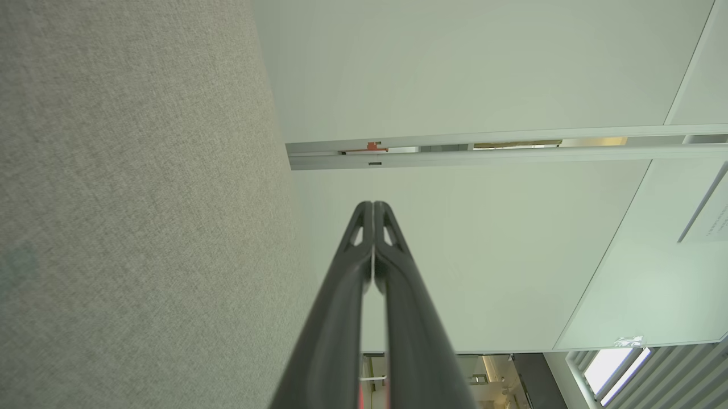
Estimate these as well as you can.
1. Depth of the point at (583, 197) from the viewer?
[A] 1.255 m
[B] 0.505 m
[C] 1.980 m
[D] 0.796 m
[D]
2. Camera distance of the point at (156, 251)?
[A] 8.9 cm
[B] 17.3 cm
[B]
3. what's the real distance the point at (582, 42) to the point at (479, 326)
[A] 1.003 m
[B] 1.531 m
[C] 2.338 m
[A]
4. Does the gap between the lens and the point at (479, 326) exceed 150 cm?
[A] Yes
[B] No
[B]
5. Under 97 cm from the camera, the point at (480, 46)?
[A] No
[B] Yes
[B]
